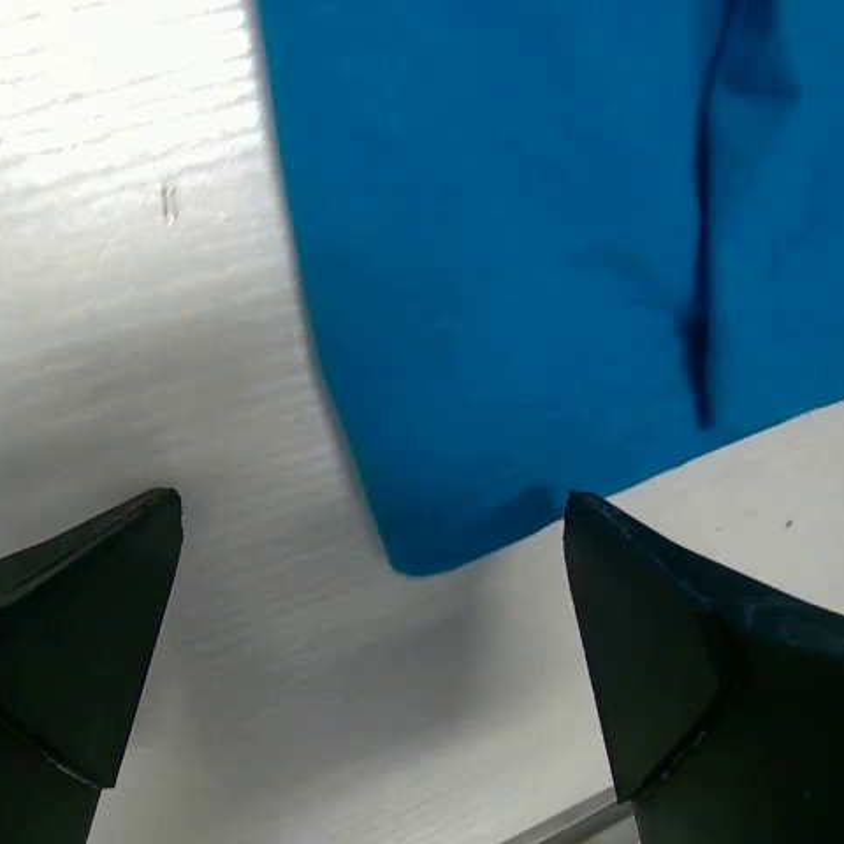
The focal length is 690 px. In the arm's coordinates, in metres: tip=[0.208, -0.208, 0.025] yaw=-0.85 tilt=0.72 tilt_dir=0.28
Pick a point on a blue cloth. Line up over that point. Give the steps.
Blue cloth: at (611, 236)
Where the gripper would land: (348, 485)
Error right in the image ≈ 0.063 m
Error up in the image ≈ 0.057 m
Image right, in the arm's axes = (cos(yaw), sin(yaw)) = (cos(-0.85), sin(-0.85)) = (0.660, -0.751)
Image up, in the arm's axes = (-sin(yaw), cos(yaw)) = (0.751, 0.660)
Move = error right × image right + error up × image up = 0.063 × (0.660, -0.751) + 0.057 × (0.751, 0.660) = (0.084, -0.010) m
Target = tip + move = (0.208, -0.208) + (0.084, -0.010) = (0.292, -0.218) m
Length of the move = √(0.084² + (-0.010)²) = 0.085 m
Already lined up (within 0.02 m)? 0.085 ≥ 0.02, so no
